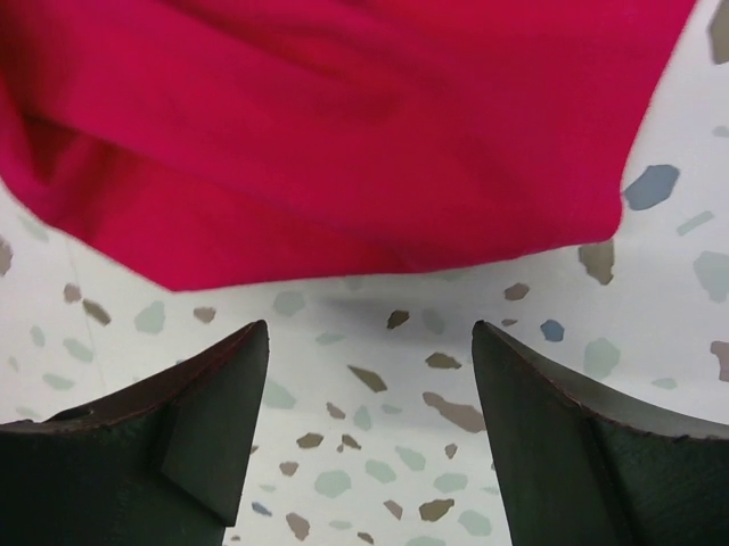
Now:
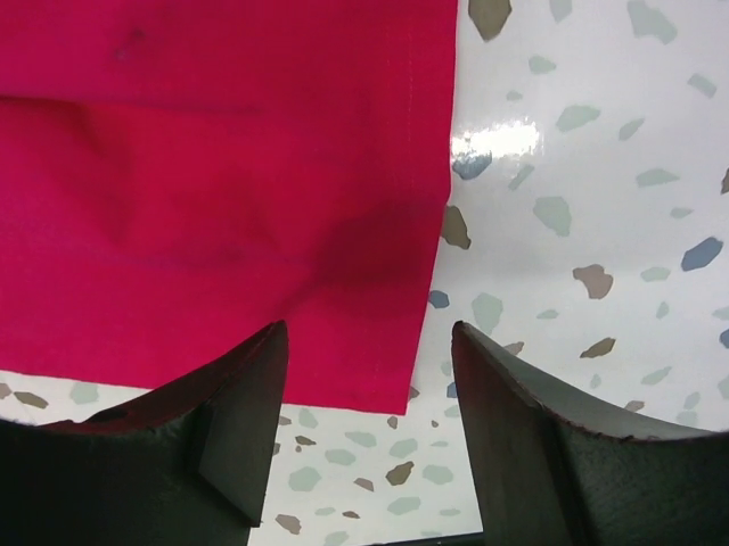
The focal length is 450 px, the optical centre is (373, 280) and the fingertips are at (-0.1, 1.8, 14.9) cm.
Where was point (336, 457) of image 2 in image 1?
[376, 470]
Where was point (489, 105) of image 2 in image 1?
[689, 134]
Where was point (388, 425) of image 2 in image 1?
[445, 453]
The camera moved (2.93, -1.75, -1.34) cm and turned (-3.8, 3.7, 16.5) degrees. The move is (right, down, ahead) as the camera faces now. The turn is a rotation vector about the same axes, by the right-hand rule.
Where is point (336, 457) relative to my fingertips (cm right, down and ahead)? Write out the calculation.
Same point in image 1: (376, 470)
Lens distortion: small
With the camera's turn undone = (376, 470) rotated by (3.8, -3.7, -16.5) degrees = (396, 431)
Parallax in x = 396 - 336 = 60 px
Pixels from centre = 396 - 373 = 23 px
Depth = (focal length × move right - pixels from centre × move ahead) / parallax = (450 × 2.93 - 23 × (-1.34)) / 60 = (1318.5 - (-30.82)) / 60 = 1349.32 / 60 = 22.5 cm
Right of the camera ≈ -1.9 cm
Down from the camera ≈ 9.0 cm
Offset = (right, down, depth) - fingertips = (-1.9, 9.0, 22.5) - (-0.1, 1.8, 14.9) = (-1.8, 7.2, 7.6) cm
Between the fingers? no
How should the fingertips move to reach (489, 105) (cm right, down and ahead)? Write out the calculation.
Same point in image 1: (689, 134)
Lens distortion: small
With the camera's turn undone = (689, 134) rotated by (3.8, -3.7, -16.5) degrees = (599, 27)
Parallax in x = 599 - 489 = 110 px
Pixels from centre = 599 - 373 = 226 px
Depth = (focal length × move right - pixels from centre × move ahead) / parallax = (450 × 2.93 - 226 × (-1.34)) / 110 = (1318.5 - (-302.84)) / 110 = 1621.34 / 110 = 14.7 cm
Right of the camera = (x - centre x) × depth / focal length = (489 - 373) × 14.7 / 450 = 3.8 cm
Down from the camera = (y - centre y) × depth / focal length = (105 - 280) × 14.7 / 450 = -5.7 cm
Offset = (right, down, depth) - fingertips = (3.8, -5.7, 14.7) - (-0.1, 1.8, 14.9) = (3.9, -7.5, -0.2) cm
Between the fingers? no
